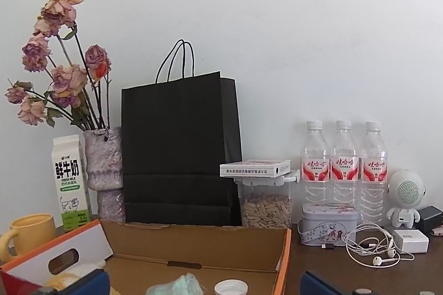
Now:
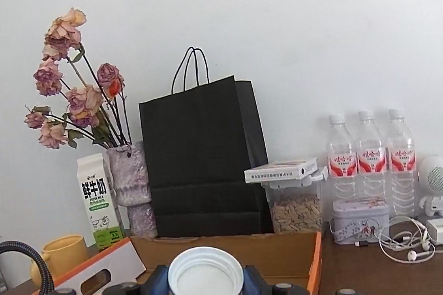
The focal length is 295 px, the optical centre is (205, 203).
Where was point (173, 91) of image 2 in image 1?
[157, 80]
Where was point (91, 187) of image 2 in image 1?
[64, 167]
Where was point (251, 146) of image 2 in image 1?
[228, 143]
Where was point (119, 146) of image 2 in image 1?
[97, 129]
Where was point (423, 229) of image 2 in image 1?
[389, 237]
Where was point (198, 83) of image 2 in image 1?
[183, 75]
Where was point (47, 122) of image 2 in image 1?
[29, 98]
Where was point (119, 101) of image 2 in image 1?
[103, 85]
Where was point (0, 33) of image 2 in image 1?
out of view
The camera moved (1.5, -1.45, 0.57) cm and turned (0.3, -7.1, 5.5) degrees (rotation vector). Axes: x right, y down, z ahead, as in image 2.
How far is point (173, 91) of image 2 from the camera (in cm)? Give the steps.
Match in image 1: (157, 80)
Lens distortion: too large to triangulate
Depth ≈ 69.4 cm
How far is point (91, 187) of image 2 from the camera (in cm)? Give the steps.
Match in image 1: (64, 167)
Lens distortion: too large to triangulate
Depth ≈ 67.6 cm
